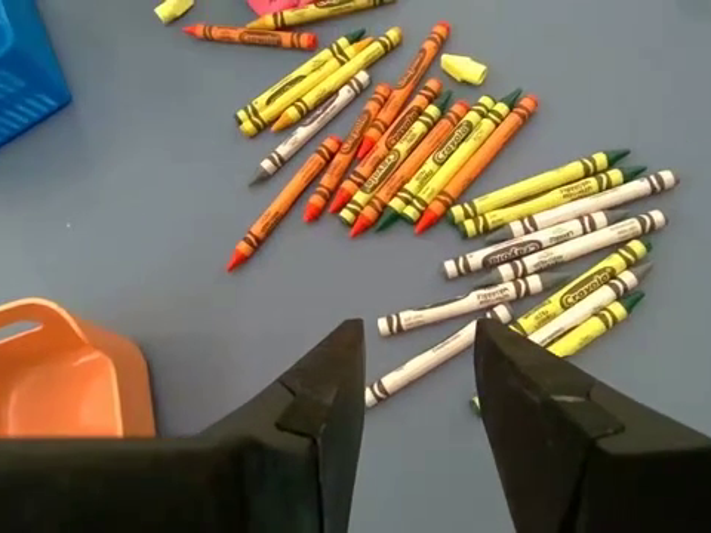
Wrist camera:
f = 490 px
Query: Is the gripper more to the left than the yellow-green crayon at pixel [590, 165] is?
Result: yes
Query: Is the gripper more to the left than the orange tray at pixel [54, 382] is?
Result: no
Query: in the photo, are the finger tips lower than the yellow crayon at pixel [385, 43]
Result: yes
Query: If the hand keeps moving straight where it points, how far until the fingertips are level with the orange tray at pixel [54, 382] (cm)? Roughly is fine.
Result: 12 cm
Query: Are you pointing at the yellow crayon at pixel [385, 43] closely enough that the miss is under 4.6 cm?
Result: no
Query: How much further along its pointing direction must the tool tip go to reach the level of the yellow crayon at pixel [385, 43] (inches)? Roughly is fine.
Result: 8 in
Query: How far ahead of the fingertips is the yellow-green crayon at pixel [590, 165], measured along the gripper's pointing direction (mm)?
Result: 138 mm
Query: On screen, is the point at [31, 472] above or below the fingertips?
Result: below
